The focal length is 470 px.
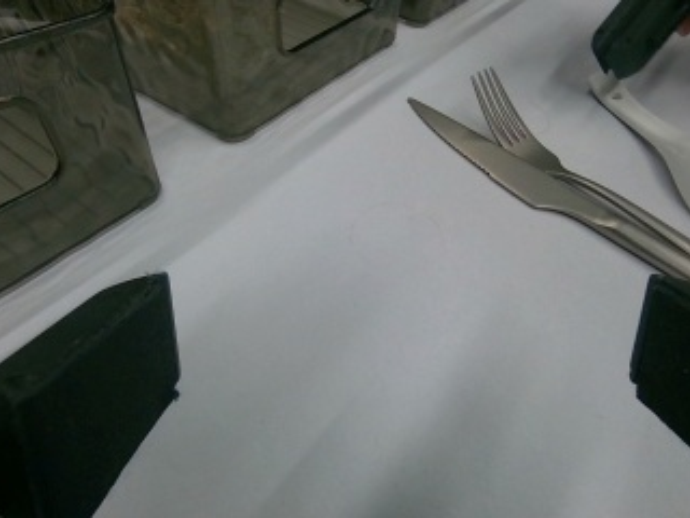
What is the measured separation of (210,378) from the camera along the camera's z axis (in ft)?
0.504

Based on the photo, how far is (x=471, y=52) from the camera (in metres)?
0.305

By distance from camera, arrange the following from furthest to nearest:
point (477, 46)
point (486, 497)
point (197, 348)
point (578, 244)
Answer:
point (477, 46), point (578, 244), point (197, 348), point (486, 497)

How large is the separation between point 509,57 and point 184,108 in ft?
0.688

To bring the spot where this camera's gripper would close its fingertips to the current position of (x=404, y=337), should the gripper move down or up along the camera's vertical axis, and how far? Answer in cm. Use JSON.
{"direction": "down", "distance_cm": 2.1}

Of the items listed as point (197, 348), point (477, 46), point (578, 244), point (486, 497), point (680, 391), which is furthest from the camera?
point (477, 46)

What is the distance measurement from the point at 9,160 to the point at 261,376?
0.501 ft

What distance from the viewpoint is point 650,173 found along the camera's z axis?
0.771ft

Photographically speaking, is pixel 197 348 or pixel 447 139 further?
pixel 447 139

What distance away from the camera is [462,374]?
158 millimetres

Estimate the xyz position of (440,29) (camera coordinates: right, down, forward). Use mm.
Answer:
(67, -160, 323)

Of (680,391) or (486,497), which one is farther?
(486,497)

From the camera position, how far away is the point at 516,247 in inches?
7.76

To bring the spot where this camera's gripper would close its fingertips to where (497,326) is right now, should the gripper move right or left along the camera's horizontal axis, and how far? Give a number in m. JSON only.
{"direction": "right", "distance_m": 0.042}

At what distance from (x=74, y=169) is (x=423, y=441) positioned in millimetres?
149

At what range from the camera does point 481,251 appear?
194mm

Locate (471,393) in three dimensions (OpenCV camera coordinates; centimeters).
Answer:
(4.2, 4.5, 15.4)

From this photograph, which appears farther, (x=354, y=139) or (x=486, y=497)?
(x=354, y=139)

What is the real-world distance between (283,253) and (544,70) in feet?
0.730

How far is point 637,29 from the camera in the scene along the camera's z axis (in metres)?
0.232

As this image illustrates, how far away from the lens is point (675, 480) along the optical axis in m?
0.139

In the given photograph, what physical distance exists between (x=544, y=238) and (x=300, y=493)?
0.467 feet

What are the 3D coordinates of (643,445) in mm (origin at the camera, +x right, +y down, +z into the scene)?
(96, 60, 146)

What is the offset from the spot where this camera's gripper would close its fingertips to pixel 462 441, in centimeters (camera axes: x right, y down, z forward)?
(2.3, 4.9, 3.1)

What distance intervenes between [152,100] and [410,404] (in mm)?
203

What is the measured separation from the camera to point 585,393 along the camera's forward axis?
0.156 metres

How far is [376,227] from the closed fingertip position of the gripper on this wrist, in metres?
0.089
